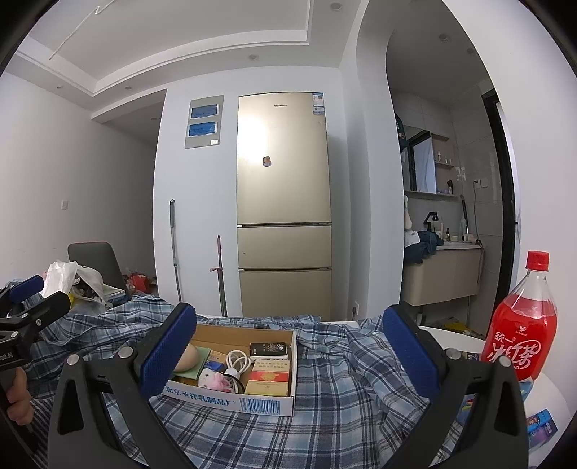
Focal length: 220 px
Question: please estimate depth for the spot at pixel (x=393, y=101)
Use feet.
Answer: 5 ft

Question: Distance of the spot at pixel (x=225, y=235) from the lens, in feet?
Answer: 6 ft

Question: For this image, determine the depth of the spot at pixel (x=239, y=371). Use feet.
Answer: 1 ft

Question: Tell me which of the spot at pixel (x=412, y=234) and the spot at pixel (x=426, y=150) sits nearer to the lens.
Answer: The spot at pixel (x=412, y=234)

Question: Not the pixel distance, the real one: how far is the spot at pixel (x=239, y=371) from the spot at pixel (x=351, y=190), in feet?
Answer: 5 ft

